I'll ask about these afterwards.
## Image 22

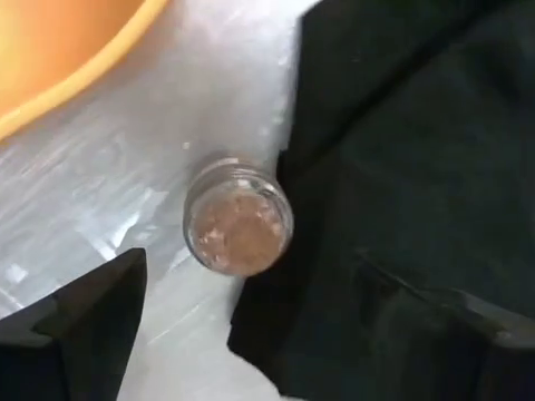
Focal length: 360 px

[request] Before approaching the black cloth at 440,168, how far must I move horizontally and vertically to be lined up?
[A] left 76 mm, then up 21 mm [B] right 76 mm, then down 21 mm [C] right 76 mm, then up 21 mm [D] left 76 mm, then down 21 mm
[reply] C
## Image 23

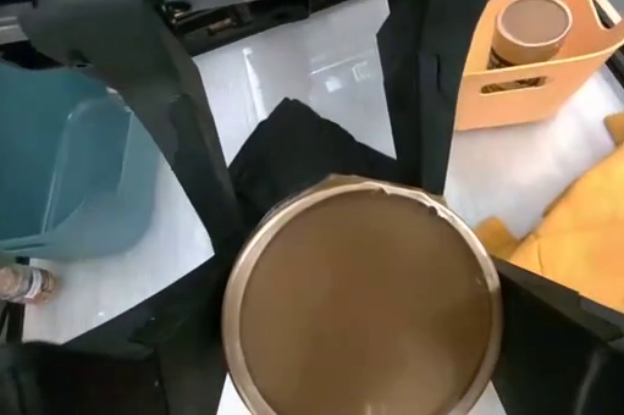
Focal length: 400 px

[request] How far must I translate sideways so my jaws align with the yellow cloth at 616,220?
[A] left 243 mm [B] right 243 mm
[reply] B
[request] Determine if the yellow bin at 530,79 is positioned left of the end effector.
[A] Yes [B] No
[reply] B
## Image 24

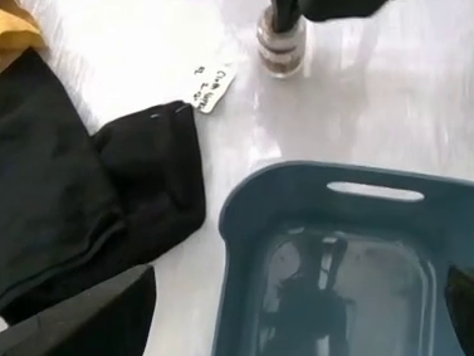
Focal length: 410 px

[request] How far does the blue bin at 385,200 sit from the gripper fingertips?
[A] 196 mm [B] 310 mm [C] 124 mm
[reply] A
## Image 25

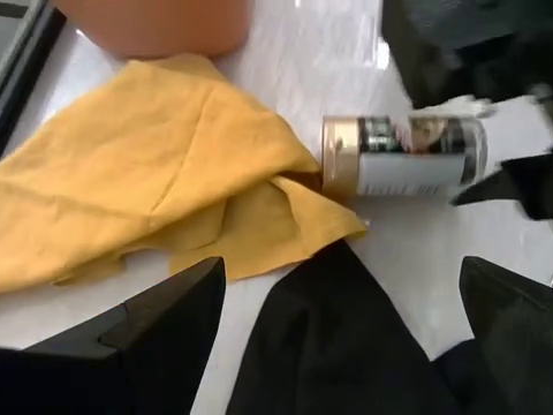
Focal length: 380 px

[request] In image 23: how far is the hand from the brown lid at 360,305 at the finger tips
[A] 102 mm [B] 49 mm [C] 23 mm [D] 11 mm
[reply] C
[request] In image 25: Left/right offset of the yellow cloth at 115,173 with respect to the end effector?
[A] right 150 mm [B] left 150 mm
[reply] B
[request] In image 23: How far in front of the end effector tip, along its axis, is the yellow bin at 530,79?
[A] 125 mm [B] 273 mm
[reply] B
